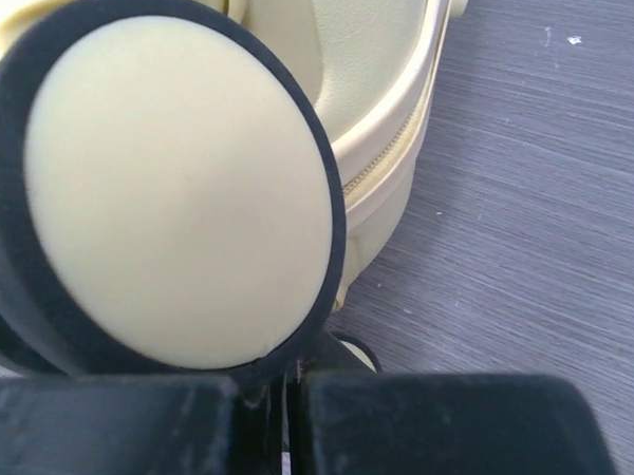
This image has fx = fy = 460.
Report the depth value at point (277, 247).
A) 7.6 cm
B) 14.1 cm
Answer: A) 7.6 cm
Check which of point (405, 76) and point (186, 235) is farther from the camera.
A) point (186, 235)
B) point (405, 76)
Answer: B) point (405, 76)
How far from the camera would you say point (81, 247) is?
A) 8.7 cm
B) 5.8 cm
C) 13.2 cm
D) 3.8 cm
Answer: B) 5.8 cm
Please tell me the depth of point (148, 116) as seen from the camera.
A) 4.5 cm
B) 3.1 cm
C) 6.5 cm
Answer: C) 6.5 cm
